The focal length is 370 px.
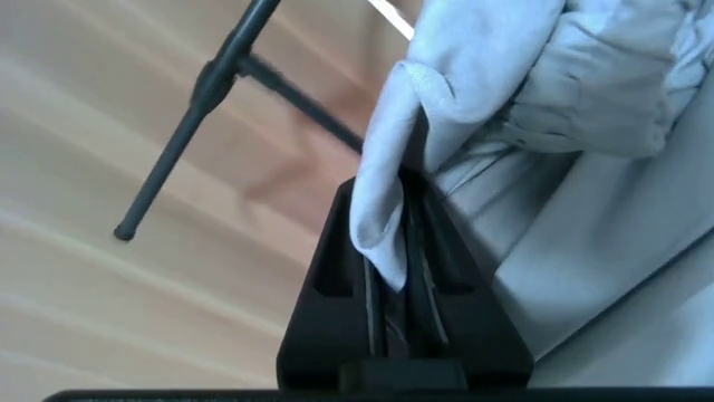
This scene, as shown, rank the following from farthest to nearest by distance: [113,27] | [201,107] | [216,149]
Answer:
1. [216,149]
2. [113,27]
3. [201,107]

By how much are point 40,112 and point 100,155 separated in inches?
3.95

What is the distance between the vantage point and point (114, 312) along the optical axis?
2.673 feet

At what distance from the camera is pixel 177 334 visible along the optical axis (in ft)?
2.88

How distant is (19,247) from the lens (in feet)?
2.29

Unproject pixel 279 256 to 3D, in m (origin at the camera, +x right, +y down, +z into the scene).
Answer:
(-0.153, 0.124, 0.814)

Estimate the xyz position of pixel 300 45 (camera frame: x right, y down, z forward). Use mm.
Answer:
(-78, -254, 597)

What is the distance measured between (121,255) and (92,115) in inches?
11.66

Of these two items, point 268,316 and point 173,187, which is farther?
point 268,316

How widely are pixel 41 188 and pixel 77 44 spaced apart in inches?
10.90

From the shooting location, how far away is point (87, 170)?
25.19 inches

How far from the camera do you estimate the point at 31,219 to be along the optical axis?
2.209 feet

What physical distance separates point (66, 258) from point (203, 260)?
25.9cm

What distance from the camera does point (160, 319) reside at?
847 millimetres

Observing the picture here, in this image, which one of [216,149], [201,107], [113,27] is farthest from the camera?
[216,149]

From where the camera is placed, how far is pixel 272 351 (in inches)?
37.96

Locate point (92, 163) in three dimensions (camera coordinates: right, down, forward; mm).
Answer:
(-445, -64, 635)

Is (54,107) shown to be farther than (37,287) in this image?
No

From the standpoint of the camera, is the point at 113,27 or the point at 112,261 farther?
the point at 112,261

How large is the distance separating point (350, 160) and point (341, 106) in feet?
0.35

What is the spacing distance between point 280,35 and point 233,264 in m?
0.48

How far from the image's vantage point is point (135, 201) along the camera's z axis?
0.48 metres

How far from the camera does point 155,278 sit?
78.3cm
